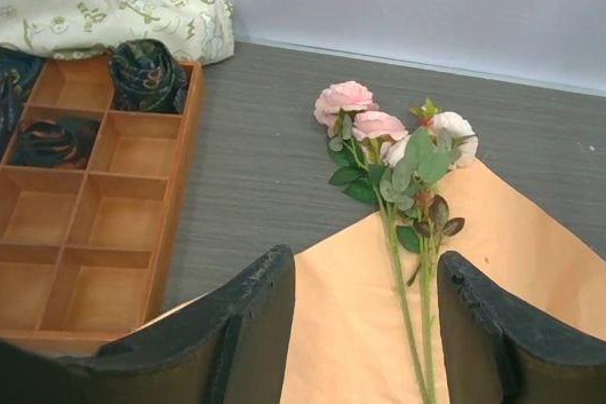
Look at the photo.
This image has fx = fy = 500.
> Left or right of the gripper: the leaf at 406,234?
right
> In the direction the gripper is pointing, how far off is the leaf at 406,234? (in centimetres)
25 centimetres
